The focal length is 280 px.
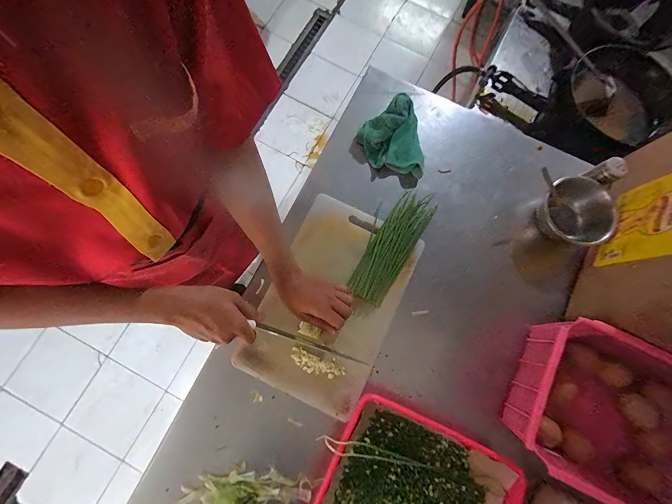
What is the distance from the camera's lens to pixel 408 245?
1.728ft

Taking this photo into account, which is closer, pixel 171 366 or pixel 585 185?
pixel 585 185

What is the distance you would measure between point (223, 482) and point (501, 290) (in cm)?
58.7

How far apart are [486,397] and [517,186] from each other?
0.41m

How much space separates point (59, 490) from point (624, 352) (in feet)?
5.98

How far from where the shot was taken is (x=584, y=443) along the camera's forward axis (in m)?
0.47

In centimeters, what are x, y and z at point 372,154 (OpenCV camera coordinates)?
(7.5, -19.8, 57.6)

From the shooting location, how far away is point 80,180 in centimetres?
22.4

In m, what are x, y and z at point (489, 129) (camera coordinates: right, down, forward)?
(0.324, -0.257, 0.598)

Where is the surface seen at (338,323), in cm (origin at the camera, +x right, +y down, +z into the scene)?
(0.3, 11.8, 46.9)

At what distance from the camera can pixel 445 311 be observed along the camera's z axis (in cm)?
58.9

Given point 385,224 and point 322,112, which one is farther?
point 322,112

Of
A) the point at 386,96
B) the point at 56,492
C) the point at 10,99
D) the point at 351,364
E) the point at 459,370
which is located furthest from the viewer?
the point at 56,492

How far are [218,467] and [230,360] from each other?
165 millimetres

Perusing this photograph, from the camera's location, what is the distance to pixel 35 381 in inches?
45.32

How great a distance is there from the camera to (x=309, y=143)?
4.702 ft

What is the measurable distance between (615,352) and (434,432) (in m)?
0.32

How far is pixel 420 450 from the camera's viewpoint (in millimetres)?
468

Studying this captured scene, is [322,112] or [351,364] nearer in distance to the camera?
[351,364]

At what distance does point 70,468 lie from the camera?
1113 mm

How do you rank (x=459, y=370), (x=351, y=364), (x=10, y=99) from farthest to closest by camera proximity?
1. (x=459, y=370)
2. (x=351, y=364)
3. (x=10, y=99)

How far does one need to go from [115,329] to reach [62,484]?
59.5cm

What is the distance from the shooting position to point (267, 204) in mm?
420
